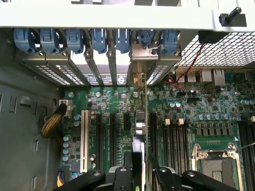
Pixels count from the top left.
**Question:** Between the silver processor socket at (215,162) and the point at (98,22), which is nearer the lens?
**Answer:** point at (98,22)

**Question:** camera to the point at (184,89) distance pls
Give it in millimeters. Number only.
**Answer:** 252

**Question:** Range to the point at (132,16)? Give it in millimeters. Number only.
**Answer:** 102

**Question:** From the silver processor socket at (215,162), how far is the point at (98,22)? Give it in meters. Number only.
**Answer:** 0.253

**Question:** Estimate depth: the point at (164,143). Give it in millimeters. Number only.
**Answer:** 237

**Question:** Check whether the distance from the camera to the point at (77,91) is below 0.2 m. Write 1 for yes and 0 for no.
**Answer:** 0

